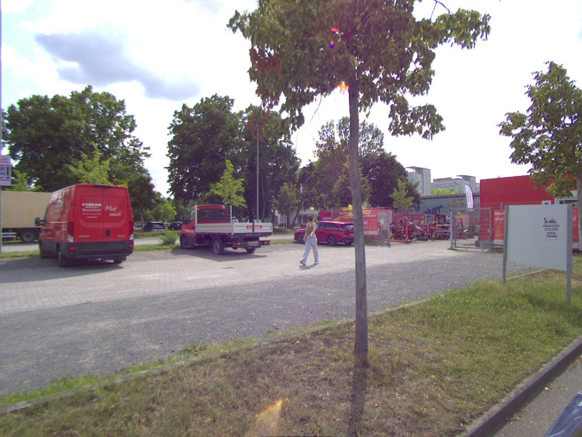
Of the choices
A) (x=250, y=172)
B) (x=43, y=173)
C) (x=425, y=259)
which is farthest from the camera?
(x=250, y=172)

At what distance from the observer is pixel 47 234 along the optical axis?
13892 mm

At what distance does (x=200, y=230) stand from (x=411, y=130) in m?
15.2

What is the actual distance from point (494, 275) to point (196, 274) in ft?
26.0

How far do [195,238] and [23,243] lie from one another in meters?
16.6

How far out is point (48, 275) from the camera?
1041cm

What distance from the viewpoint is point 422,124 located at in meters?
3.31

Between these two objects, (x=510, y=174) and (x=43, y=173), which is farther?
(x=43, y=173)

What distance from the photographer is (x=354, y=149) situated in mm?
3208

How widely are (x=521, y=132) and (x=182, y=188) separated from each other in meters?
62.6

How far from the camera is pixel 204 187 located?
58484mm

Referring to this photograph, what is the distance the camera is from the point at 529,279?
25.1ft

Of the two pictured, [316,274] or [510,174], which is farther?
[510,174]

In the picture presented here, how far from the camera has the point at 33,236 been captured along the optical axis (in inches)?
1065

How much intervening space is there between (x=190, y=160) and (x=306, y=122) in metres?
67.9

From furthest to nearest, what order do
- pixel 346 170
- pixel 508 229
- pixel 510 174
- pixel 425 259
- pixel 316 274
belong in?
pixel 346 170, pixel 510 174, pixel 425 259, pixel 316 274, pixel 508 229

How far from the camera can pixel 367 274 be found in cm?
970

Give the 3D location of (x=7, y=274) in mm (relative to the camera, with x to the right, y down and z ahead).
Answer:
(-8052, 1542, 10492)

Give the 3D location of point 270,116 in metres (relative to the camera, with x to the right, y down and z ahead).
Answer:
(-0.16, -0.81, 2.99)

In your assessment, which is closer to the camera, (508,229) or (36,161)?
(508,229)

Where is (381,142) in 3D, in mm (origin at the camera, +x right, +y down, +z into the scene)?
(16031, -12805, 63020)

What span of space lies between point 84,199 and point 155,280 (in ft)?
13.8

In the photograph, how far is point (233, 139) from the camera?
5704 cm
